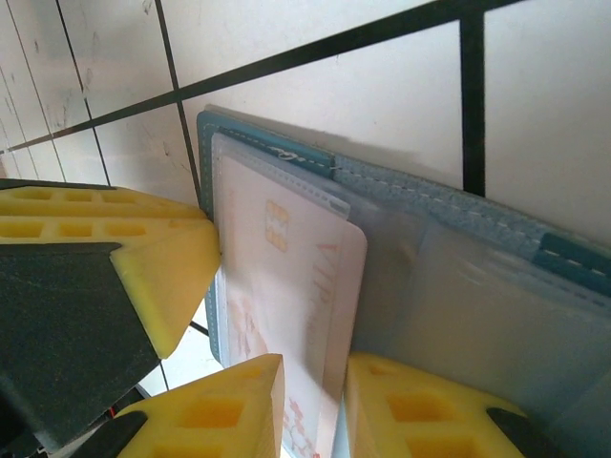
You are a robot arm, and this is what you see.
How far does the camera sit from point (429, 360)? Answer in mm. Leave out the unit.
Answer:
78
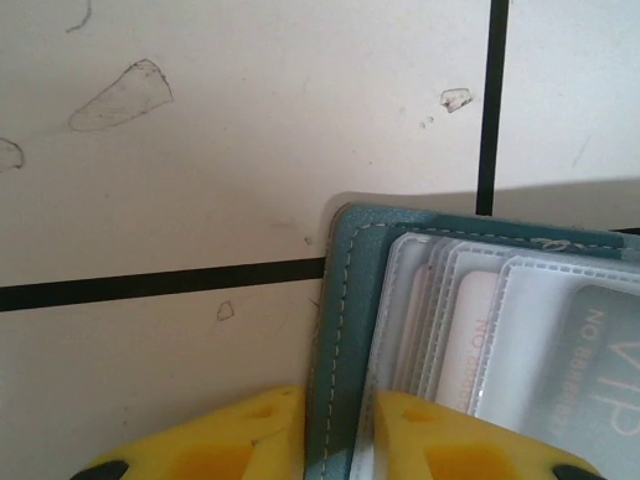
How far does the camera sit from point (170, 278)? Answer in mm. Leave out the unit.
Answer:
82
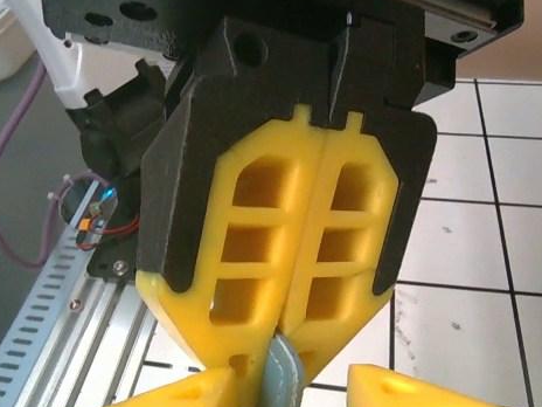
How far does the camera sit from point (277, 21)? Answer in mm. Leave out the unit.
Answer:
87
